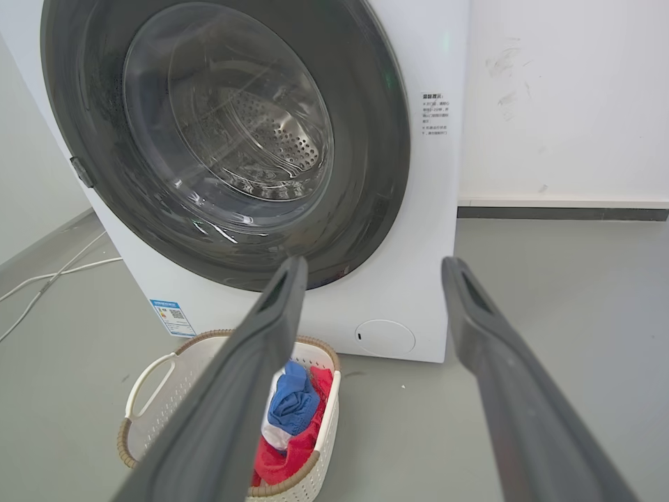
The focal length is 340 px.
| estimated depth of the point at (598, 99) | 80.7cm |
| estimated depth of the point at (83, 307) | 102.4cm |
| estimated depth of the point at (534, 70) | 80.7cm |
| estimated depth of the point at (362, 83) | 35.3cm |
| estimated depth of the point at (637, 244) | 87.4cm |
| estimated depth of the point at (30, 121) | 115.0cm |
